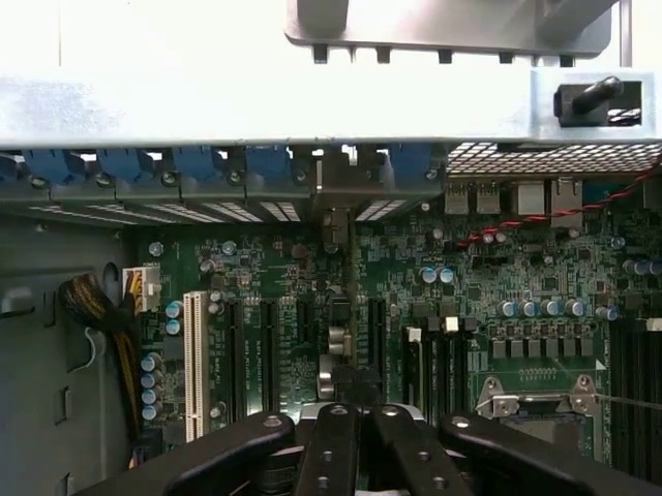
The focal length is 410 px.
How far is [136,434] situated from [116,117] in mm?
199

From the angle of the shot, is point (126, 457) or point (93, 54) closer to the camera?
point (126, 457)

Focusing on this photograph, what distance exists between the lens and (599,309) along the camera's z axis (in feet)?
0.781

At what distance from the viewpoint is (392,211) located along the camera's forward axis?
0.183 m

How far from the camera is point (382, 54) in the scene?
0.845 feet

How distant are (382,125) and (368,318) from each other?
160mm

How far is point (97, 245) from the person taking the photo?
0.662ft

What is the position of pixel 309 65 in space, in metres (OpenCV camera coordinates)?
(-0.004, -0.039, 0.085)

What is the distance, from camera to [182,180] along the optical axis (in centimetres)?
12.5

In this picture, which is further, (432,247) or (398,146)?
(432,247)

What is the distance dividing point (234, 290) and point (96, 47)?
0.567ft

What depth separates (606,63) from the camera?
0.855 ft

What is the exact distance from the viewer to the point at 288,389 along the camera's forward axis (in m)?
0.233

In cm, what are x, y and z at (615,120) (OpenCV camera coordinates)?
(6.3, -2.9, 8.9)

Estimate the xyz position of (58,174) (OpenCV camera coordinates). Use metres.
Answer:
(-0.078, -0.023, 0.115)

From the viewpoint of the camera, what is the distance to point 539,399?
232mm

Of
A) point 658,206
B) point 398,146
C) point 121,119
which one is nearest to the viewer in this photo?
point 121,119

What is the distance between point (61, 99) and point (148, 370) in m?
0.176

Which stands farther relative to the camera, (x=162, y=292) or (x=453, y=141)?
(x=162, y=292)

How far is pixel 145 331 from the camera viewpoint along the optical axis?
0.231 metres

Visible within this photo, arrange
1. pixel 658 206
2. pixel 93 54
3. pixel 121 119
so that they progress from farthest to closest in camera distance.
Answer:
pixel 93 54
pixel 658 206
pixel 121 119

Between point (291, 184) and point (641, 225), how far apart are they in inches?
9.03
